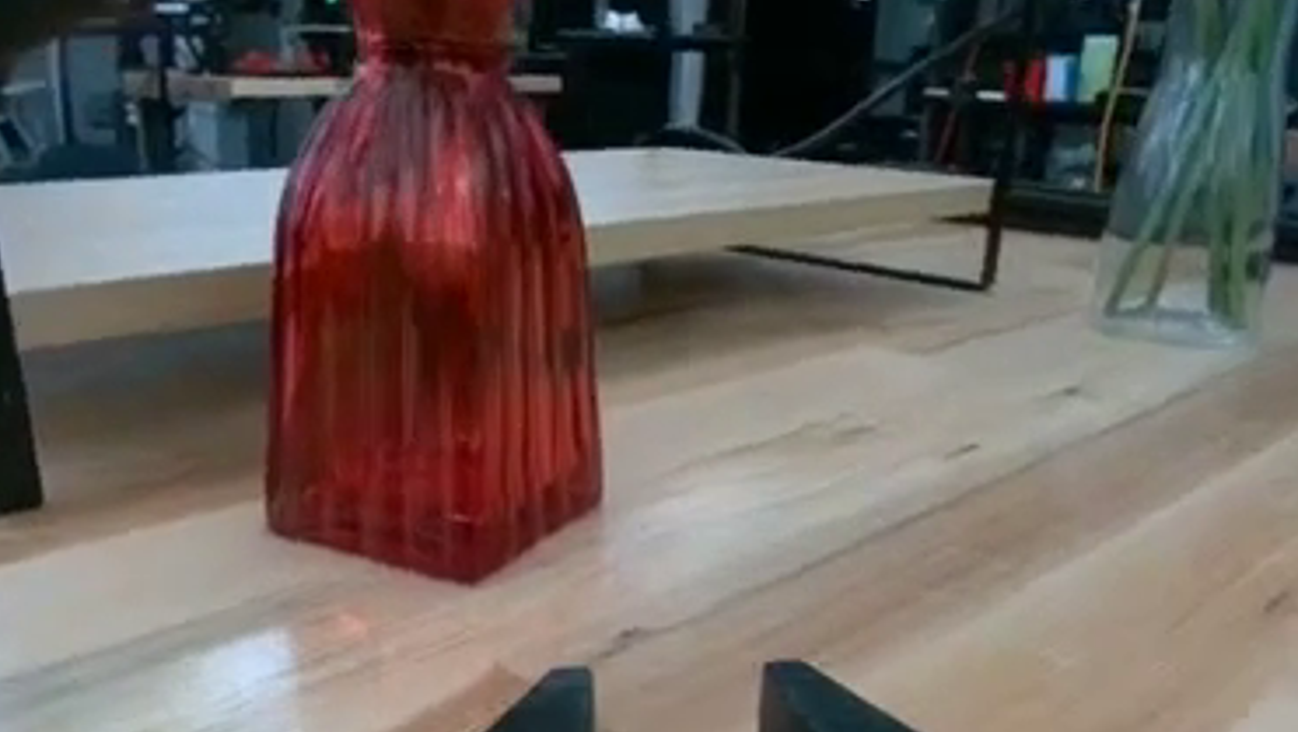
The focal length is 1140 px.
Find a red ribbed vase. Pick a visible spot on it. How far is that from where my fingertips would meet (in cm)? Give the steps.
Where the fingertips would meet: pixel (689, 717), depth ≈ 11.0 cm
Red ribbed vase: pixel (428, 264), depth ≈ 19.4 cm
Ahead = object depth - fingertip depth = 19.4 - 11.0 = 8.4 cm
Right of the fingertips ≈ -3.7 cm
Down from the fingertips ≈ -6.2 cm
Total distance = √(ahead² + right² + down²) = √(8.4² + (-3.7)² + (-6.2)²) = 11.1 cm
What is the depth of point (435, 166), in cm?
19.3
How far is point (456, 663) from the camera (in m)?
0.170
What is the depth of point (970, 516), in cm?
22.2
